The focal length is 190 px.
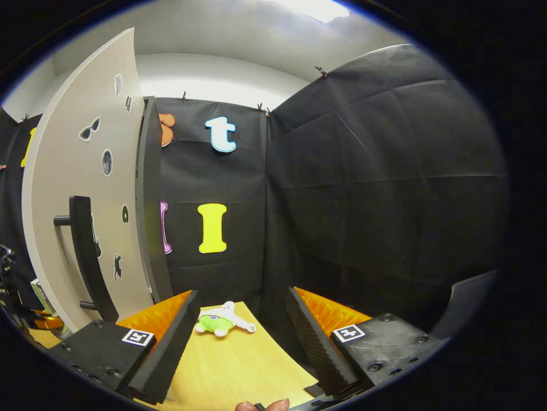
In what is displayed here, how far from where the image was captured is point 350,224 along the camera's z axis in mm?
664

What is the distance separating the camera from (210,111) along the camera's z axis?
3.109ft

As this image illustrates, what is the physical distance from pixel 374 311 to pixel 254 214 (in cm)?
88.3

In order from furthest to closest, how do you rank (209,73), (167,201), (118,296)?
(209,73) → (167,201) → (118,296)

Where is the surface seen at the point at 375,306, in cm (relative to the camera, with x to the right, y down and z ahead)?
(40.8, 41.0, 51.0)

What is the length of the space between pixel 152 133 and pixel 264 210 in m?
0.859

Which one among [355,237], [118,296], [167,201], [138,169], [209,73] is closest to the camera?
[118,296]

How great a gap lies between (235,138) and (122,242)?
97.9 cm

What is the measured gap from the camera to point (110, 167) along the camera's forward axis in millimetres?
197

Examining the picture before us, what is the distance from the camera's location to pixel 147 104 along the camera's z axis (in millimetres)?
342

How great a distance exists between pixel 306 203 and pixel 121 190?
76.8 cm

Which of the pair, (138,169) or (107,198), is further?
(138,169)

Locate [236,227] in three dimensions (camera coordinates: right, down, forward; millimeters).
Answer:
(-210, 144, 1031)

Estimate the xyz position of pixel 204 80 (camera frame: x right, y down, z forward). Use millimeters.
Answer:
(-420, -994, 926)

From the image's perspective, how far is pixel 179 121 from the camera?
2.703 ft

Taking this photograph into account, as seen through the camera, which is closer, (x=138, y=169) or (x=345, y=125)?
(x=138, y=169)

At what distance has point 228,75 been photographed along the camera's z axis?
1061 mm

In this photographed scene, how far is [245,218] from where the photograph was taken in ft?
3.518

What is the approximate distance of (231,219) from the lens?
3.312ft

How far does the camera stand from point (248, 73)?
1.189 meters

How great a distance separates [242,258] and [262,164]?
2.242ft

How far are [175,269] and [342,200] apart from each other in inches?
34.59

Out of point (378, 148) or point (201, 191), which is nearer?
point (378, 148)
